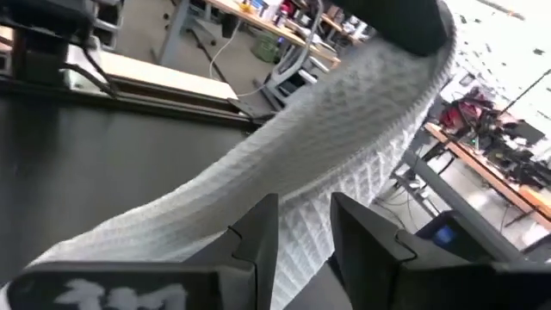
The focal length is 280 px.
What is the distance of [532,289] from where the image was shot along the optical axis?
35 millimetres

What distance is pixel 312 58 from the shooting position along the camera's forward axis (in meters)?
2.16

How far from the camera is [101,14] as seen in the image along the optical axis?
1720 mm

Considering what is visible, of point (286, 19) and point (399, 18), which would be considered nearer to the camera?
point (399, 18)

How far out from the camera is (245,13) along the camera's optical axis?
1941 mm

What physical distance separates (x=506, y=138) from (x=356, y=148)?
3174mm

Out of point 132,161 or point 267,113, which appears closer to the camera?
point 132,161

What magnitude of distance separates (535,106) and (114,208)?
3596mm

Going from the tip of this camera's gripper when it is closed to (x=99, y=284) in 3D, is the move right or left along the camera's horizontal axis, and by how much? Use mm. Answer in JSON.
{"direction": "left", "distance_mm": 33}

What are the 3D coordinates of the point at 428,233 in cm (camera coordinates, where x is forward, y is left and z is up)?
(214.5, -117.8, -60.1)

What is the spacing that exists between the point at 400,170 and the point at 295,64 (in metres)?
1.51

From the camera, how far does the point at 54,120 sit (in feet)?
1.16

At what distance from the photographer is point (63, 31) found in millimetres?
343

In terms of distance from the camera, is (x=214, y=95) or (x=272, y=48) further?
(x=272, y=48)

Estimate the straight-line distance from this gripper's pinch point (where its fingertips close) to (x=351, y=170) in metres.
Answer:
0.03

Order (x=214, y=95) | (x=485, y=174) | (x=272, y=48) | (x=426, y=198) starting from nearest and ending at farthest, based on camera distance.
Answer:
(x=214, y=95)
(x=485, y=174)
(x=426, y=198)
(x=272, y=48)

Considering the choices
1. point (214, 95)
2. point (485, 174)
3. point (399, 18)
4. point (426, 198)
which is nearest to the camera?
point (399, 18)

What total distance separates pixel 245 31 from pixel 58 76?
3815mm

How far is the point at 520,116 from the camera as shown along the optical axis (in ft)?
8.88

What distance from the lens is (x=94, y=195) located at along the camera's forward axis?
0.31 m

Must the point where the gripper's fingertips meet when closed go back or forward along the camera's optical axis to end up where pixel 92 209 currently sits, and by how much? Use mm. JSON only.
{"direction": "forward", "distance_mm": 187}

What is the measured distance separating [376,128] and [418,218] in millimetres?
2857

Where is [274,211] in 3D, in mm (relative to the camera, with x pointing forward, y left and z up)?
(87, 1, -17)

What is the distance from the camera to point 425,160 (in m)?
2.69

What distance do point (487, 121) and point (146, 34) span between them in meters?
3.27

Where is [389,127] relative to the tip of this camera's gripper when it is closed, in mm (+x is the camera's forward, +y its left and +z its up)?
(17, -41, 32)

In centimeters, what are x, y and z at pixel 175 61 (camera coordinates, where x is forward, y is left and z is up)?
(247.4, 90.9, 84.9)
